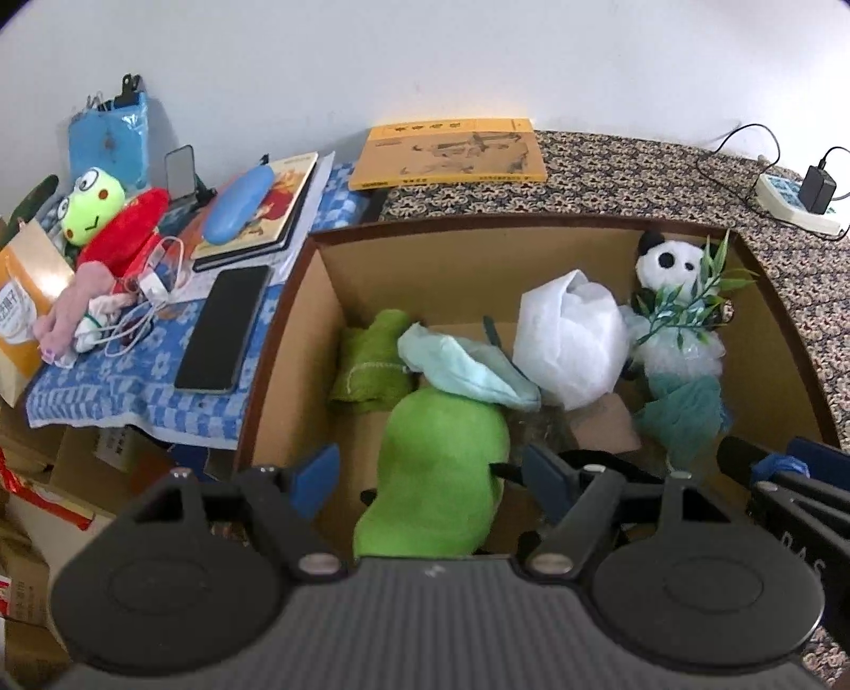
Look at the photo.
(1) The pale cloth seen at <467, 367>: how long?
Solution: 8.8 cm
(2) quick check: the pale cloth seen at <467, 367> or the cardboard box closer to cam?
Solution: The pale cloth
(3) i need the depth for the green plush
Solution: 17.8 cm
(4) Estimate how far from the lens the blue cloth seen at <133, 382> is.
Solution: 34.5 cm
(5) What is the Euclidean distance between the green plush seen at <441, 478> and the blue cloth seen at <133, 382>?
Solution: 38.4 cm
